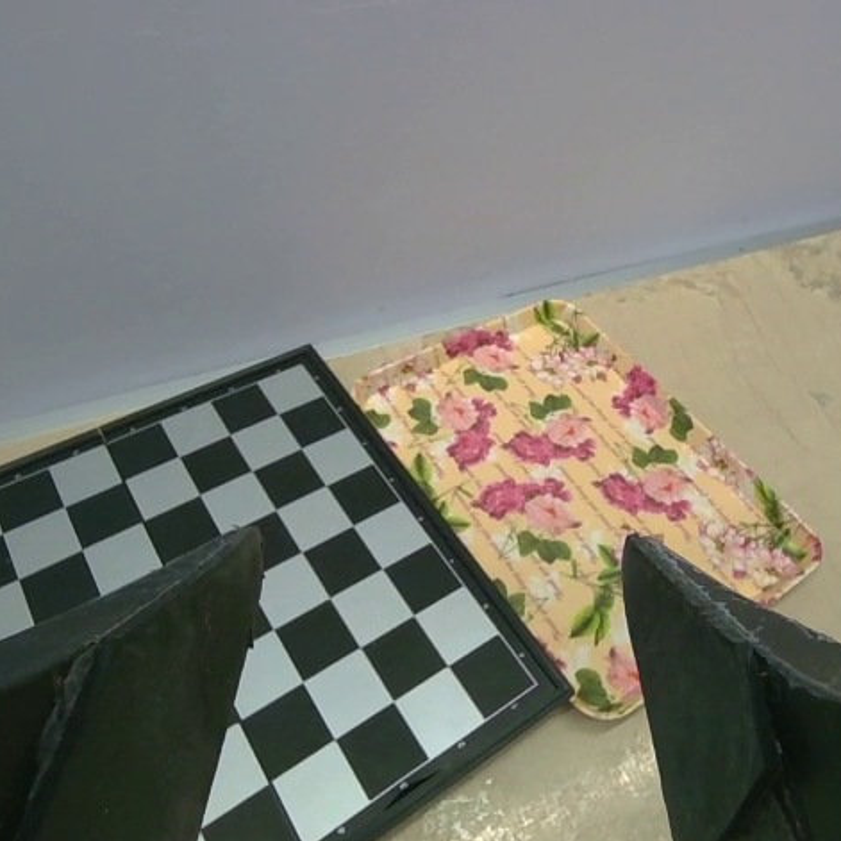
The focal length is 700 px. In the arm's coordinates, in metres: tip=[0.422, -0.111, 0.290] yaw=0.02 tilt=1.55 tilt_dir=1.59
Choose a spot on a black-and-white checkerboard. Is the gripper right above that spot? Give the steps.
Black-and-white checkerboard: at (390, 674)
Spot straight below the gripper: (431, 824)
Error right in the picture: about -0.026 m
Error up in the picture: about 0.070 m
Picture right, in the arm's axes = (cos(yaw), sin(yaw)) = (cos(0.02), sin(0.02)) = (1.000, 0.020)
Picture up, in the arm's axes = (-sin(yaw), cos(yaw)) = (-0.020, 1.000)
Move = error right * picture right + error up * picture up = -0.026 * (1.000, 0.020) + 0.070 * (-0.020, 1.000) = (-0.027, 0.069) m
New position = tip + move = (0.422, -0.111) + (-0.027, 0.069) = (0.395, -0.042) m
Distance to move = sqrt((-0.027)^2 + 0.069^2) = 0.074 m
Lined up (within 0.02 m)? 0.074 >= 0.02, so no
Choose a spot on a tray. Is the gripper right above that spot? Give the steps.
Tray: at (549, 447)
Spot straight below the gripper: (431, 824)
Error right in the picture: about 0.076 m
Error up in the picture: about 0.244 m
Picture right, in the arm's axes = (cos(yaw), sin(yaw)) = (cos(0.02), sin(0.02)) = (1.000, 0.020)
Picture up, in the arm's axes = (-sin(yaw), cos(yaw)) = (-0.020, 1.000)
Move = error right * picture right + error up * picture up = 0.076 * (1.000, 0.020) + 0.244 * (-0.020, 1.000) = (0.071, 0.246) m
New position = tip + move = (0.422, -0.111) + (0.071, 0.246) = (0.493, 0.135) m
Distance to move = sqrt(0.071^2 + 0.246^2) = 0.256 m
Lined up (within 0.02 m)? 0.256 >= 0.02, so no
